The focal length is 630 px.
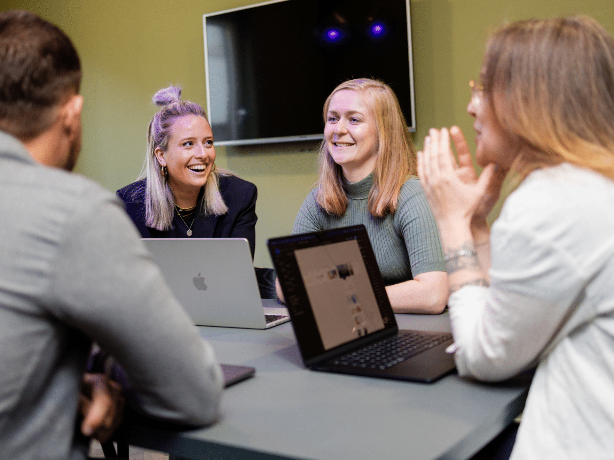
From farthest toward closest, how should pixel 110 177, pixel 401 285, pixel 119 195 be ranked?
1. pixel 110 177
2. pixel 119 195
3. pixel 401 285

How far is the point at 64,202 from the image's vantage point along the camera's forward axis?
731 mm

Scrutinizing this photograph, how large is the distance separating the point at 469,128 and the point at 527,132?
6.89ft

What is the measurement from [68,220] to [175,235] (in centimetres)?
165

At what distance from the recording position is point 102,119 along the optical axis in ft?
13.7

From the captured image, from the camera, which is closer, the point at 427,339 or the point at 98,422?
the point at 98,422

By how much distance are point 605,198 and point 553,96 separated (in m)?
0.17

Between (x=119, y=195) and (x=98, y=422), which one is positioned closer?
(x=98, y=422)

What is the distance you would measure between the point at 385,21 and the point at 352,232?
6.39ft

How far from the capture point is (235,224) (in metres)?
2.44

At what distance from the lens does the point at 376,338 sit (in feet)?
4.23

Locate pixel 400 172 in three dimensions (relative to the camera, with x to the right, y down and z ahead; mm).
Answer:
(293, -179, 1978)

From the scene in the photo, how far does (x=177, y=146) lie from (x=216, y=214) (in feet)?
0.98

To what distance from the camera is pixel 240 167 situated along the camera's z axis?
369 cm

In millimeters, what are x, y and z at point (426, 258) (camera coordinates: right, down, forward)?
(322, 78, 1707)

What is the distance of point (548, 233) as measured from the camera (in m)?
0.83

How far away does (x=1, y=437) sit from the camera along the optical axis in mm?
745

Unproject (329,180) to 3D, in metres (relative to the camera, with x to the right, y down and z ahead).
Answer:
(0.07, -0.16, 2.07)

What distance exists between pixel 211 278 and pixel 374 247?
0.61 meters

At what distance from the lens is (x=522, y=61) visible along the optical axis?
3.08 ft

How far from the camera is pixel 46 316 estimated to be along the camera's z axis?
755 millimetres

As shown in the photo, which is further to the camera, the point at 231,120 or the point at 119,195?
the point at 231,120

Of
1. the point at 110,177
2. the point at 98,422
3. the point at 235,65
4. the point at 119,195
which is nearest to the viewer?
the point at 98,422
